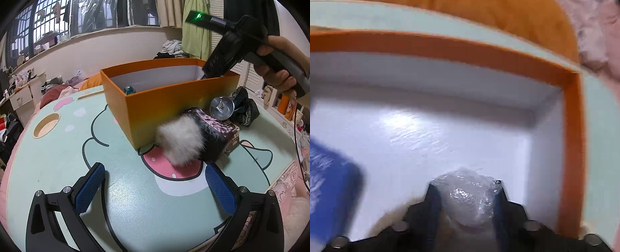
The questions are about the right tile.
Can you tell how far point (589, 205) is from the camera? In inches, please. Round it.

6 inches

Kindly provide the distance between point (485, 197) and point (419, 233). In inches, please. Round it.

2 inches

How much distance separates the camera from point (311, 240)? In inches, please. Round it.

4 inches

What's the extra depth of point (575, 25) beyond point (485, 197)? In inches, please. Round it.

11 inches

